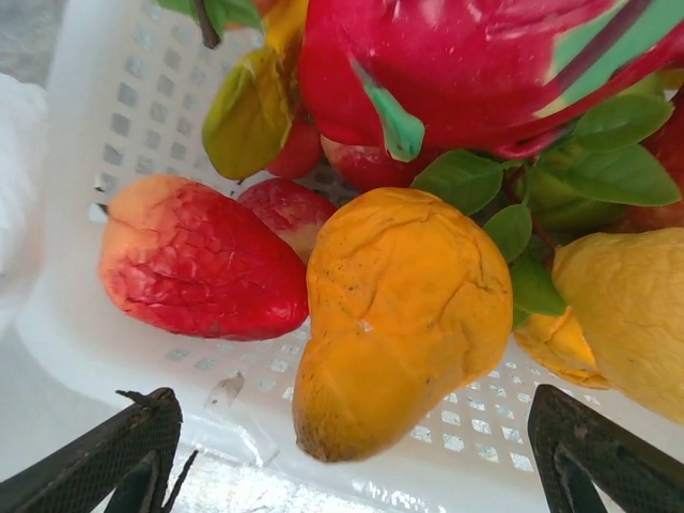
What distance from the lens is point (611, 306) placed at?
0.111 metres

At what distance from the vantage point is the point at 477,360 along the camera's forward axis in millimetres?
115

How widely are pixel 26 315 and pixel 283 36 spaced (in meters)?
0.122

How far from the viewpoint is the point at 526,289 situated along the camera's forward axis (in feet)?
0.462

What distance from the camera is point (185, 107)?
166mm

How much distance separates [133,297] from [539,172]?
14.0 centimetres

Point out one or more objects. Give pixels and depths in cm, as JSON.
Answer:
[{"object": "glossy red dragon fruit", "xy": [459, 64], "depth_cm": 9.7}, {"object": "matte orange pear-shaped fruit", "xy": [406, 321], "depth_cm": 10.4}, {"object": "lumpy yellow fruit", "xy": [632, 321], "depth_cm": 10.5}, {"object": "wrinkled red strawberry", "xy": [204, 262], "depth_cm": 13.0}]

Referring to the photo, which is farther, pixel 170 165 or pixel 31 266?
pixel 170 165

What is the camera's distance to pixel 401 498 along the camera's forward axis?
112 millimetres

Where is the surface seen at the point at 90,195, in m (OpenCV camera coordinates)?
(-0.086, -0.021, 0.139)

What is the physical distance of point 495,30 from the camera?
0.293 ft

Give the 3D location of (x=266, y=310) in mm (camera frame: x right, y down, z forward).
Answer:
(-27, 18, 141)

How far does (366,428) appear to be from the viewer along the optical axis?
9.4 centimetres

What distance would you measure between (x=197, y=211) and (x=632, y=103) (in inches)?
5.29

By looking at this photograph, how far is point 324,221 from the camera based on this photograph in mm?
174

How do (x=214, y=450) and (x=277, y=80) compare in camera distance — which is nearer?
(x=214, y=450)

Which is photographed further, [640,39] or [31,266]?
[31,266]

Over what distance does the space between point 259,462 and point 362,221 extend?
0.241 feet
